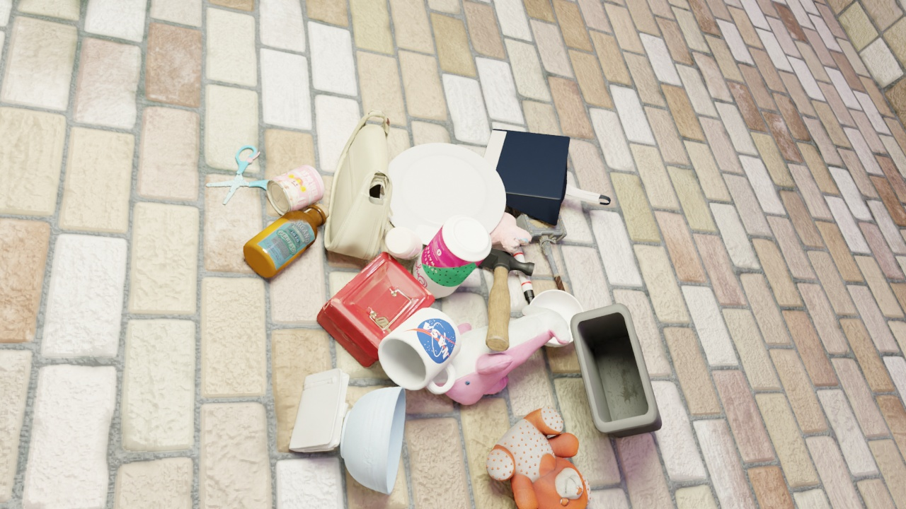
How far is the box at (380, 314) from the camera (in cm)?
105.2
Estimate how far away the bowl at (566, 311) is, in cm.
119.9
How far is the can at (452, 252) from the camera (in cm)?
110.9
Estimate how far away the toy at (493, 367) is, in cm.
108.0
